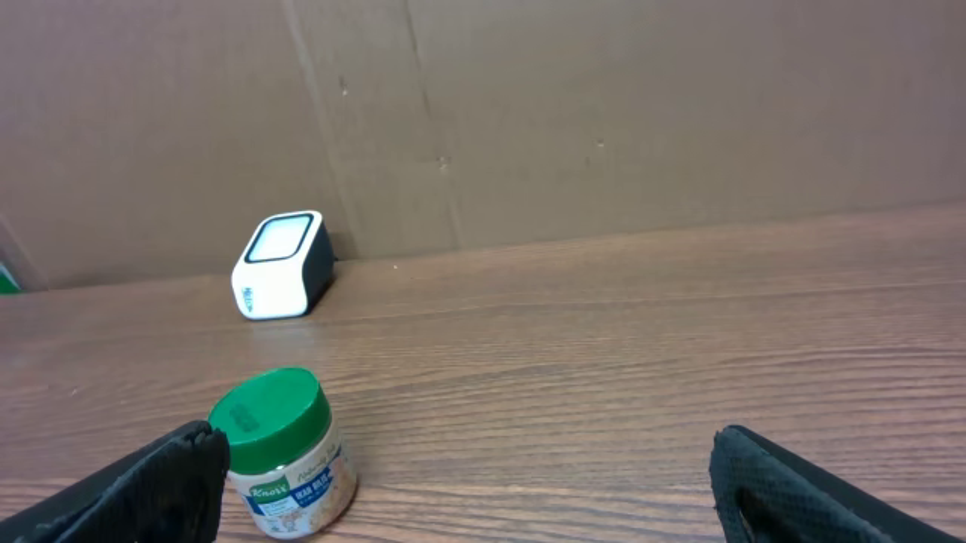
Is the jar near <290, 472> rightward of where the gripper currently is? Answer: no
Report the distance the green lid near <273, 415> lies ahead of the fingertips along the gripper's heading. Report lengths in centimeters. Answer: 14.6 cm along the approach axis.
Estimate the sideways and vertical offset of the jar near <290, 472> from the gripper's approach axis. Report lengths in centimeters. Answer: You'd move 10.6 cm left and 14.6 cm down.
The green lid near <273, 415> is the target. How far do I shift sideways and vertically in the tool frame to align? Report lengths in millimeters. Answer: It's 118 mm left and 120 mm down.
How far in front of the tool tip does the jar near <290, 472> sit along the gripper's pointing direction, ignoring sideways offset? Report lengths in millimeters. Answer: 129 mm more.
